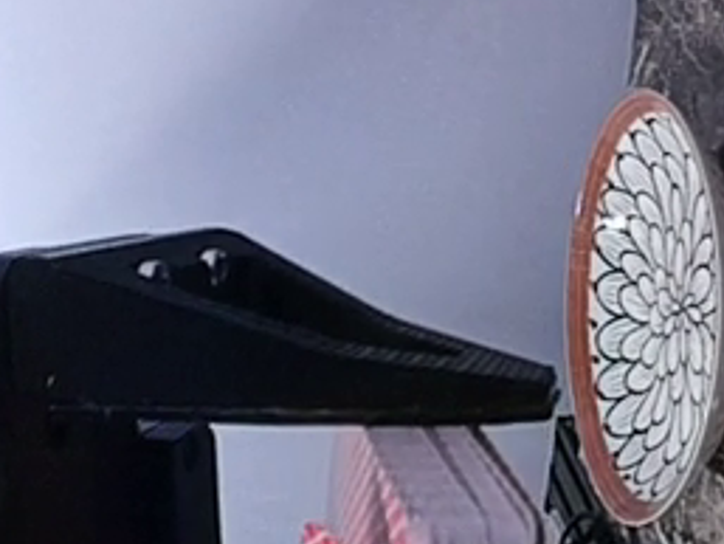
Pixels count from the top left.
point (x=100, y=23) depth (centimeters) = 58
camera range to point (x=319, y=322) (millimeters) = 171
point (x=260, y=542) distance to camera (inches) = 27
